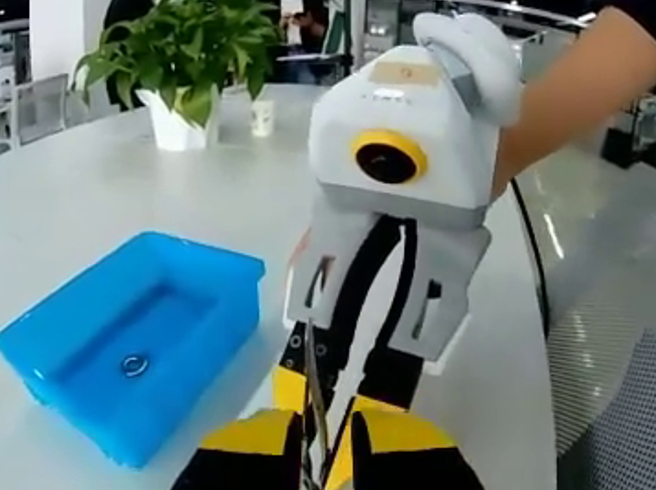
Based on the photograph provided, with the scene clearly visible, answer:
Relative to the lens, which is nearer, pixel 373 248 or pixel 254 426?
pixel 254 426

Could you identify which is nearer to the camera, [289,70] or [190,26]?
[190,26]

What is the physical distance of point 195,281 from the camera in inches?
11.90

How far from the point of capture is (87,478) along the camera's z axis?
15.7 centimetres

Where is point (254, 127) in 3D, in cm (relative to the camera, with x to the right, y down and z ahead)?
(-16.0, -25.6, 80.7)

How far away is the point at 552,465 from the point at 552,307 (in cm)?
18.3

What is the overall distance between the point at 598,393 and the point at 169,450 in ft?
0.94

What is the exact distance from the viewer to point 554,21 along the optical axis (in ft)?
14.64

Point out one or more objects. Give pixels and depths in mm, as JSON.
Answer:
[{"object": "tweezers", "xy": [318, 410], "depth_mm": 152}, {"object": "potted plant", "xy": [190, 52], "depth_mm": 511}]

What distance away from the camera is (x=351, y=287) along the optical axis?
0.17 meters

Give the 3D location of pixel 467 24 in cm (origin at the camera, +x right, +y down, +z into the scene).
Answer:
(5.3, -8.3, 12.3)

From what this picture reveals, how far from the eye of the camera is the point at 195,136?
702 millimetres

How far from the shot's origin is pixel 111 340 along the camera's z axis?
10.03 inches

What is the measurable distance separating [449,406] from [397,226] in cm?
12.8

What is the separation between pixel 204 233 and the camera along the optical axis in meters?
0.41

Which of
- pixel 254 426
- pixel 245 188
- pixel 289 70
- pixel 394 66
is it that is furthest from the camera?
pixel 289 70

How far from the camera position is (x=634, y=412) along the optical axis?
0.573ft

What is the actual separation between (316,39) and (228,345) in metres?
2.27
